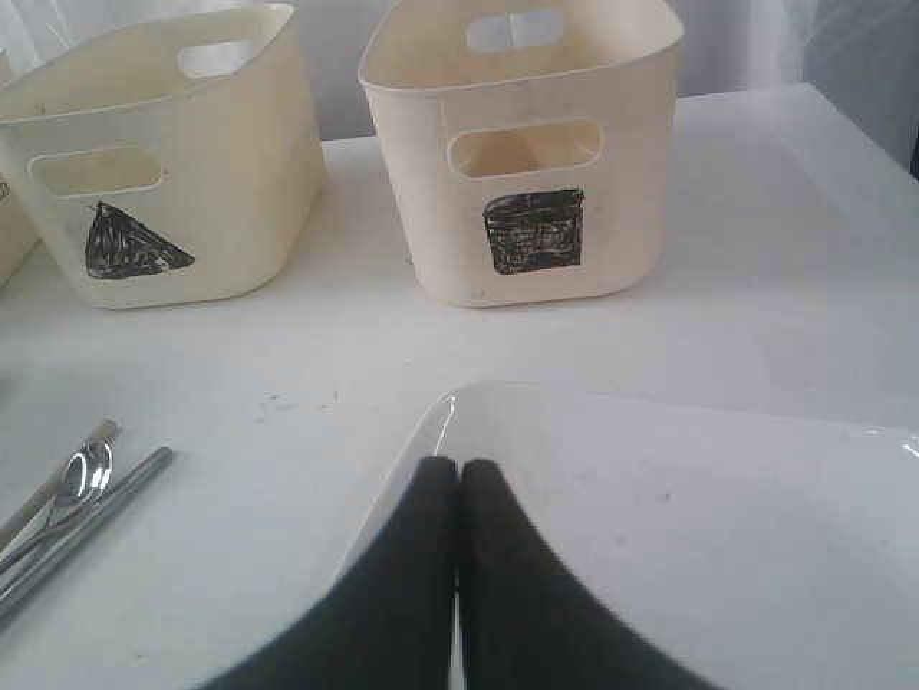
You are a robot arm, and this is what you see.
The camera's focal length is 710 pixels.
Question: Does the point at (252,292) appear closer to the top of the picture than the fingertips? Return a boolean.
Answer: True.

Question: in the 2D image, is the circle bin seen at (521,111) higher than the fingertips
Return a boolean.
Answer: True.

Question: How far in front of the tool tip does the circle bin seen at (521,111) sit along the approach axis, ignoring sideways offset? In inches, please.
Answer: About 10.6 inches along the axis.

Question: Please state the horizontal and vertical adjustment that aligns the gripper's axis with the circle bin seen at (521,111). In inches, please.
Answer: To line the gripper up with the circle bin seen at (521,111) in its own frame, it should move 1.4 inches to the right and 1.8 inches up.

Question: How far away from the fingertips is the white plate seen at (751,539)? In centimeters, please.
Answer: The white plate seen at (751,539) is 23.0 centimeters away.

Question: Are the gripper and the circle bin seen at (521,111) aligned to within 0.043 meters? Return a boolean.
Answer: False

